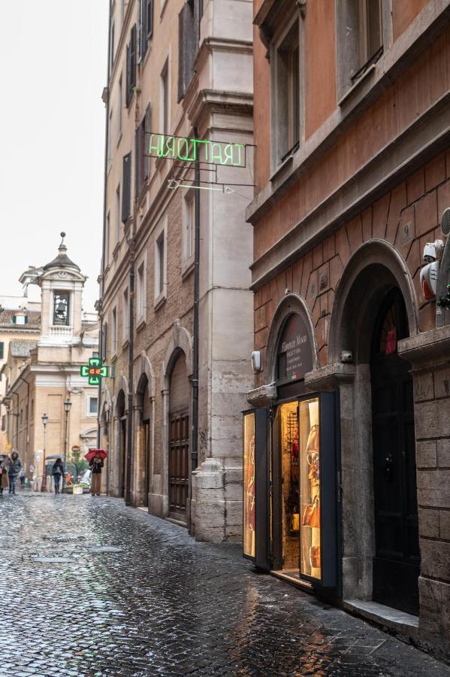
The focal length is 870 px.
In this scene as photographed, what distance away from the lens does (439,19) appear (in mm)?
6527

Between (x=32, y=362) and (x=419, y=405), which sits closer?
(x=419, y=405)

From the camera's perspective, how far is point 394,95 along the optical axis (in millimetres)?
7520

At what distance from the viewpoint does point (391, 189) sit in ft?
24.7

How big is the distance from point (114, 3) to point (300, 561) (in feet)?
94.1

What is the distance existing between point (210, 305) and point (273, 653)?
9395 mm

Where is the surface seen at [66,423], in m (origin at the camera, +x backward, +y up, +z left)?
(-53.91, -5.31, 9.87)

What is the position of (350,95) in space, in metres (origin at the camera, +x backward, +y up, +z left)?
(-8.39, 2.36, -1.22)

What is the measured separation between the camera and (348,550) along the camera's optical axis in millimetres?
8352

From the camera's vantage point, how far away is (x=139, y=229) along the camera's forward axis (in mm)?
23672

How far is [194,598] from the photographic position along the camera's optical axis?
8.70m

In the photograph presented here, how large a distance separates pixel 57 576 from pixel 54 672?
4.52 m

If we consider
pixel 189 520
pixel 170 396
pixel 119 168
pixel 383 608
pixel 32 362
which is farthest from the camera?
pixel 32 362

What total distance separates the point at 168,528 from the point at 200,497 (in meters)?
2.59

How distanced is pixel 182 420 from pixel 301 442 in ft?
29.3

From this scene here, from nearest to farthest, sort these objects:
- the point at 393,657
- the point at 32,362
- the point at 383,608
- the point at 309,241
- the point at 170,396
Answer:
the point at 393,657, the point at 383,608, the point at 309,241, the point at 170,396, the point at 32,362

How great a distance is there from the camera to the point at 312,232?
31.1 ft

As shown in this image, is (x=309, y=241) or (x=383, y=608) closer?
(x=383, y=608)

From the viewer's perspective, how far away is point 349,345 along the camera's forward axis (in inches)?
343

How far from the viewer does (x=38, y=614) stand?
307 inches

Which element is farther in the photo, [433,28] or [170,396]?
[170,396]

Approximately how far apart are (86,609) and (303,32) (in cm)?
673

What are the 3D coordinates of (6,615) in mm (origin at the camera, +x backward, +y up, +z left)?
(-7754, -2480, 1958)
